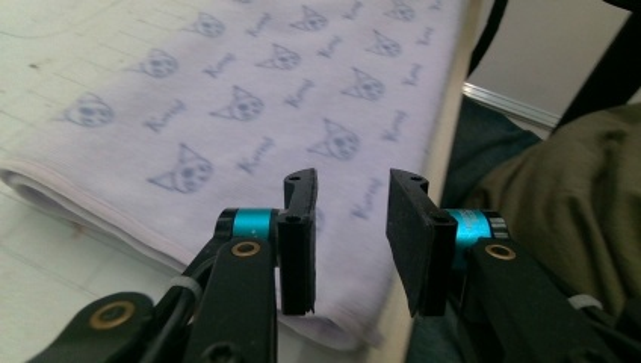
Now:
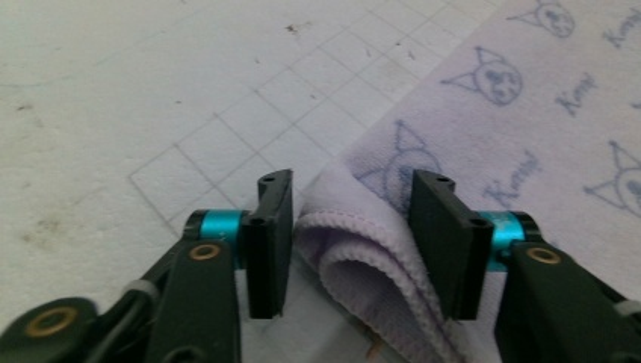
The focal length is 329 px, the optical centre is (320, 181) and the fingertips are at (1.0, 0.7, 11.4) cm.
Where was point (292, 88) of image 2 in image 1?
[32, 103]
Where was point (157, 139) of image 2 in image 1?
out of view
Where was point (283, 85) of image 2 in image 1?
[24, 103]
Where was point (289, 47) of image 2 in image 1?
[31, 78]
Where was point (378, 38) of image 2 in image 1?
[105, 60]
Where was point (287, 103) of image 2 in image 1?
[27, 113]
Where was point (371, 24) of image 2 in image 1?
[100, 52]
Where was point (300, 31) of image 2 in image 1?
[41, 66]
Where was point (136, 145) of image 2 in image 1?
out of view
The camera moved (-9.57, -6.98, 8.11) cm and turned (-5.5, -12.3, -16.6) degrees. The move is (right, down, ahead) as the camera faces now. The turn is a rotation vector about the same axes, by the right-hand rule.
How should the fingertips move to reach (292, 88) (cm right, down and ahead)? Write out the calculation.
Same point in image 1: (32, 103)
Lens distortion: small
Without the rotation = (32, 103) rotated by (5.5, 12.3, 16.6) degrees = (163, 20)
Parallax in x = 163 − 292 = -129 px
Pixels from centre = 163 − 320 = -157 px
Depth = (focal length × move right − pixels from centre × move ahead) ÷ parallax = (329 × (-9.57) − (-157) × 8.11) ÷ (-129) = (-3148.53 − (-1273.27)) ÷ (-129) = -1875.26 ÷ (-129) = 14.5 cm
Right of the camera = (x − centre x) × depth ÷ focal length = (292 − 320) × 14.5 ÷ 329 = -1.2 cm
Down from the camera = (y − centre y) × depth ÷ focal length = (88 − 181) × 14.5 ÷ 329 = -4.1 cm
Offset = (right, down, depth) − fingertips = (-1.2, -4.1, 14.5) − (1.0, 0.7, 11.4) = (-2.2, -4.8, 3.1) cm
Would the fingertips close on that exact spot? no
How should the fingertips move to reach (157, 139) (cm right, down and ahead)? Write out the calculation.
Same point in image 1: out of view, so can't triangulate
Estimated depth ≈ 12.4 cm
Right of the camera = (x − centre x) × depth ÷ focal length = (157 − 320) × 12.4 ÷ 329 = -6.1 cm
Down from the camera = (y − centre y) × depth ÷ focal length = (139 − 181) × 12.4 ÷ 329 = -1.6 cm
Offset = (right, down, depth) − fingertips = (-6.1, -1.6, 12.4) − (1.0, 0.7, 11.4) = (-7.1, -2.3, 1.0) cm
Would the fingertips close on that exact spot? no
